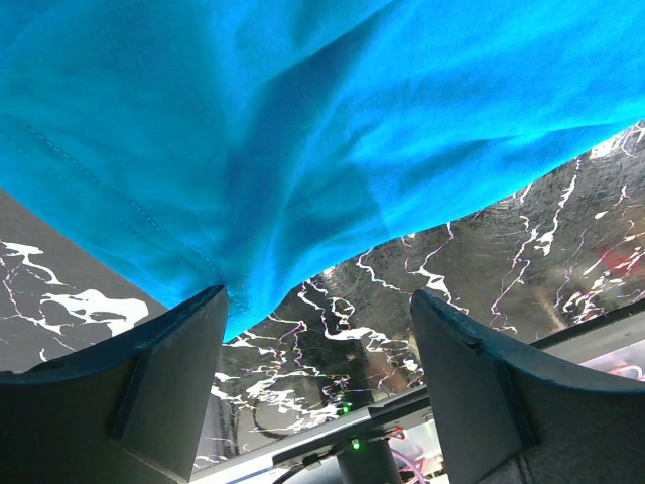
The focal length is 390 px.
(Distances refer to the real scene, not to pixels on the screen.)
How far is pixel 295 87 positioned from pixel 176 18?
0.032 metres

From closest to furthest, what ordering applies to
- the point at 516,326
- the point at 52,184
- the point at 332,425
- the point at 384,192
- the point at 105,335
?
the point at 52,184 < the point at 384,192 < the point at 105,335 < the point at 516,326 < the point at 332,425

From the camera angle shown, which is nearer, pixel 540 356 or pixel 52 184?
pixel 540 356

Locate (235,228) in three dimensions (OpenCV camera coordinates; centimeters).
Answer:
(-3.0, -0.6, 13.2)

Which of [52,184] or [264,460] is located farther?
[264,460]

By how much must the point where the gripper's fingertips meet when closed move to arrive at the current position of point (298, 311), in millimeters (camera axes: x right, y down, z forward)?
(-11, 15, 60)

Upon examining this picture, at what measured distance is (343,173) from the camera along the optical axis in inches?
5.17

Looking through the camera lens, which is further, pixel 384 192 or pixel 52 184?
pixel 384 192

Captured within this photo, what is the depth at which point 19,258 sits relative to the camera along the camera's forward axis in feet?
0.435

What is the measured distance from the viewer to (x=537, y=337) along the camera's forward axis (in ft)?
1.211

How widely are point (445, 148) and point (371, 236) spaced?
0.137ft

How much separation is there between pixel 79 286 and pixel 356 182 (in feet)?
0.372

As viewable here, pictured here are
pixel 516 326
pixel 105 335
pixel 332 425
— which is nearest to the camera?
pixel 105 335

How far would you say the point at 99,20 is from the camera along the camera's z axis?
8.1 centimetres

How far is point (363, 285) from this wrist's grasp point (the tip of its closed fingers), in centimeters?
6.3

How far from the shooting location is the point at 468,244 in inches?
8.02

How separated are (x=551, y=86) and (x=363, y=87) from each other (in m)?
0.063

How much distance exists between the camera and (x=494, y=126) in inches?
5.03

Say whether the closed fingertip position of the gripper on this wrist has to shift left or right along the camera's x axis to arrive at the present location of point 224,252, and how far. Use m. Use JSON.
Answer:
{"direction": "left", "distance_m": 0.033}

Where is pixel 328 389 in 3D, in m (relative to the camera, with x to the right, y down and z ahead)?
(0.003, 0.118, 0.322)

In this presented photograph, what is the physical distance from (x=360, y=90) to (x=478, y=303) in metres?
0.201

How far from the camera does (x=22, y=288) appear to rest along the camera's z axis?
0.471ft

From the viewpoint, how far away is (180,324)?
10.3 cm

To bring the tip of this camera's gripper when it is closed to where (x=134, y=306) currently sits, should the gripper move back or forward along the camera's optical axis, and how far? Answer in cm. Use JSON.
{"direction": "forward", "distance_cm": 2.0}

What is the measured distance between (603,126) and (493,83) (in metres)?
0.053

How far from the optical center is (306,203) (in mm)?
135

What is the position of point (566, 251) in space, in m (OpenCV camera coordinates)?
(0.152, 0.004, 0.244)
